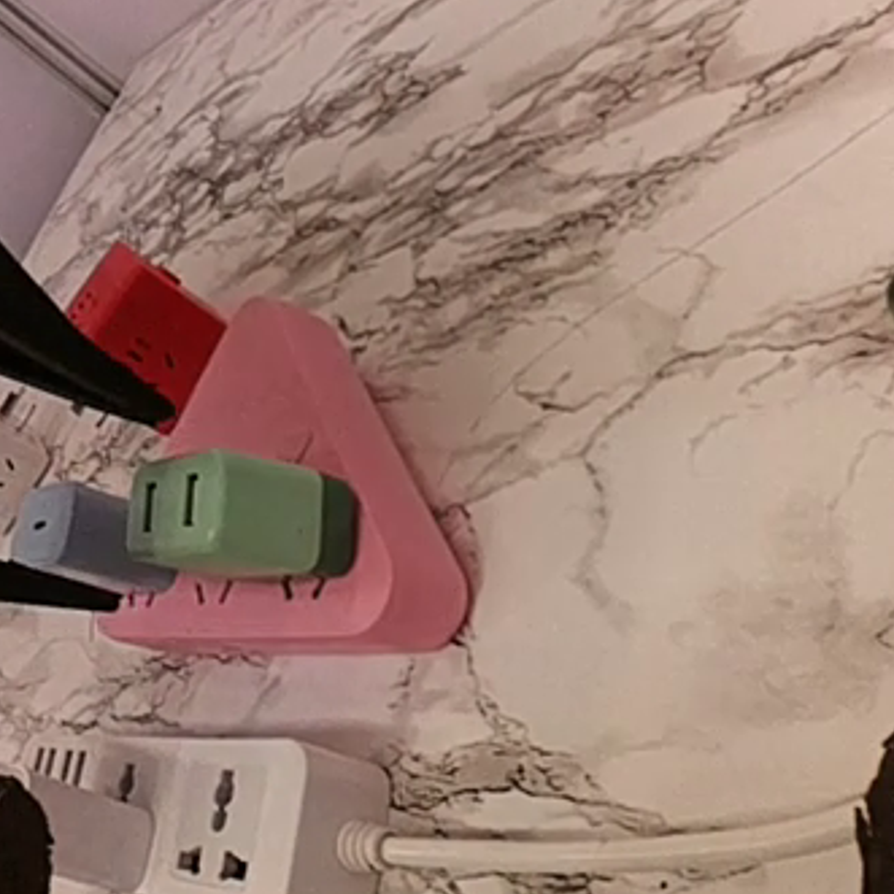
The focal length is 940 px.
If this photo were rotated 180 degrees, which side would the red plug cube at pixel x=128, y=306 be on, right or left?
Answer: right
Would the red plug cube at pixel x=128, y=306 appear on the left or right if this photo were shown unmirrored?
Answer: left
